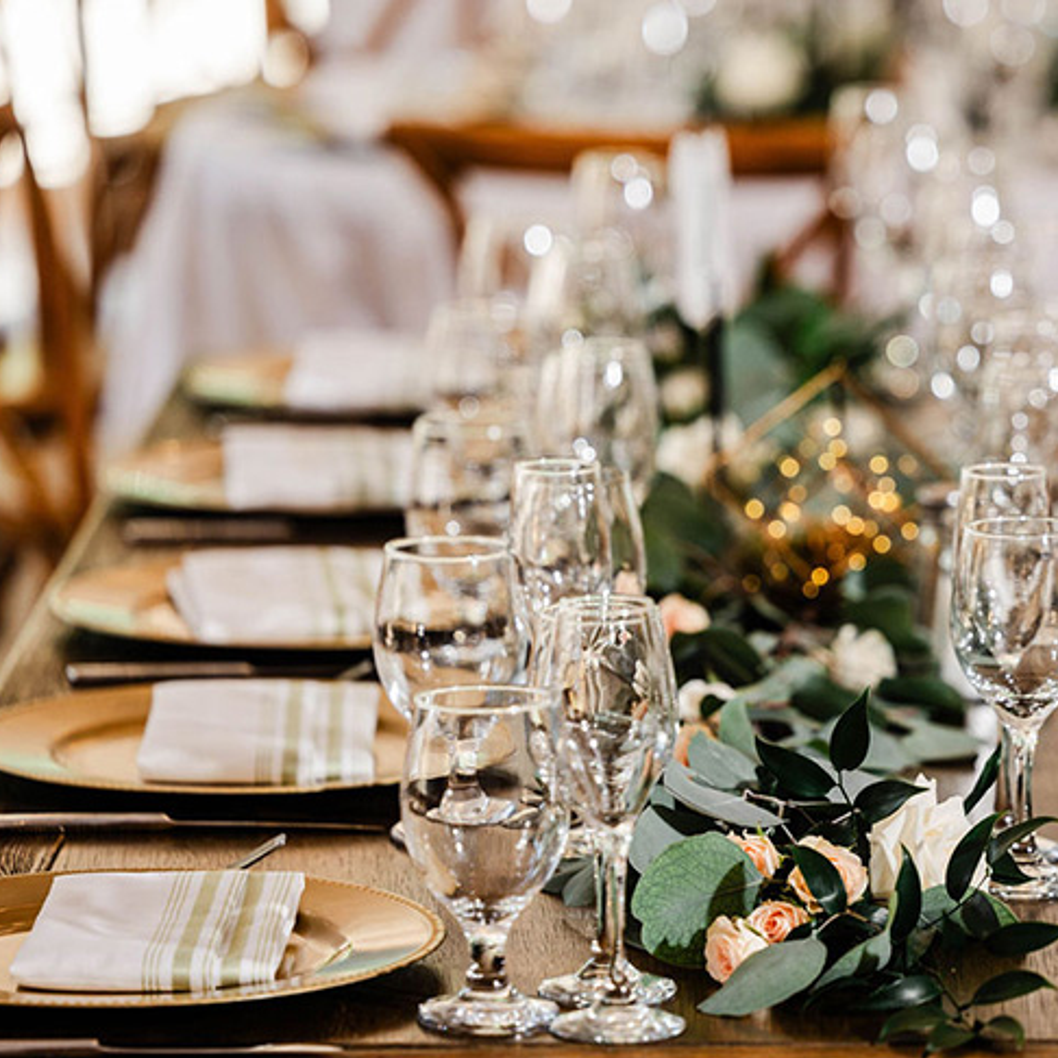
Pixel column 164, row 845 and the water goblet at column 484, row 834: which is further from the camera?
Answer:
pixel column 164, row 845
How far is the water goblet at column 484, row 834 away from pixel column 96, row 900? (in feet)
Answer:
0.9 ft
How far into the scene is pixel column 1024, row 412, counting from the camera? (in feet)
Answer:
8.9 ft
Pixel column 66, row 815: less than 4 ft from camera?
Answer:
no
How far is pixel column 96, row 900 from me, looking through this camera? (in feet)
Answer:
6.8 ft
